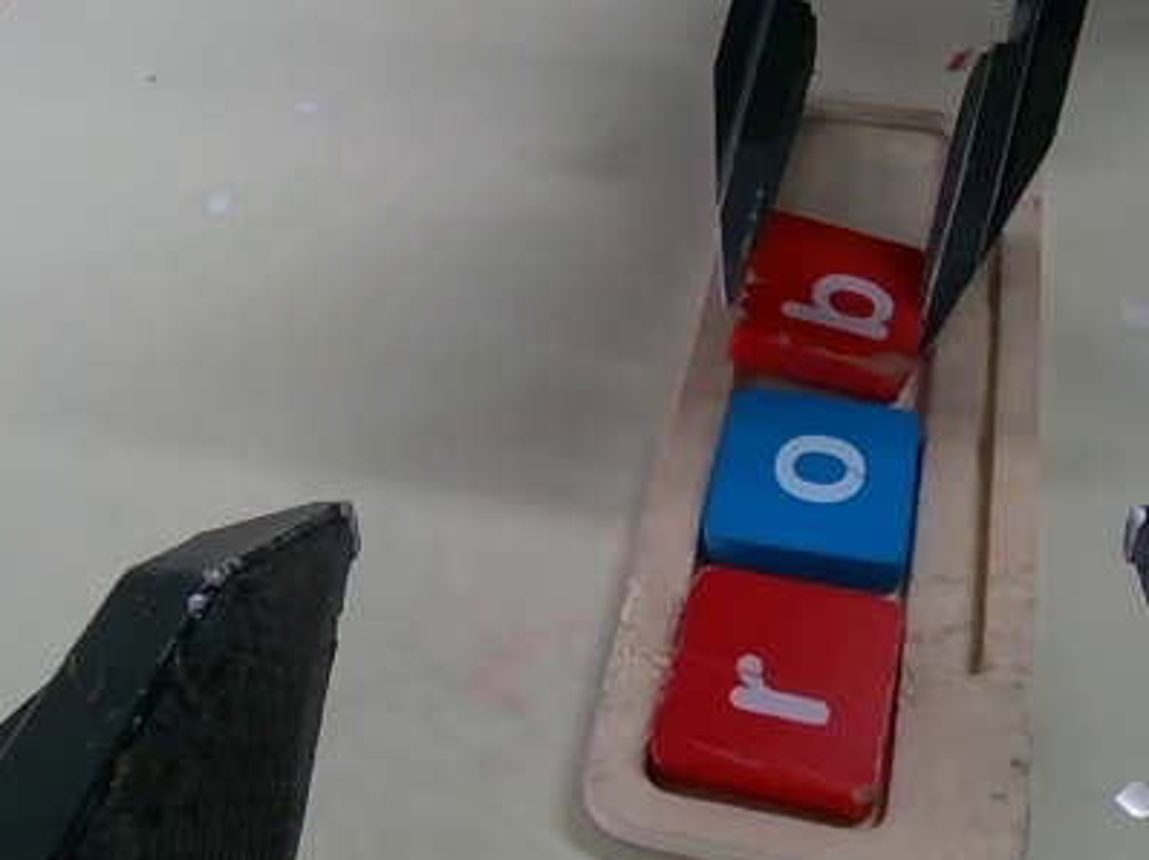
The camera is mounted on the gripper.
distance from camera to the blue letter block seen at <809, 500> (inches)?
7.0
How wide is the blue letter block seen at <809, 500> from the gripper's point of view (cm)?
3.1
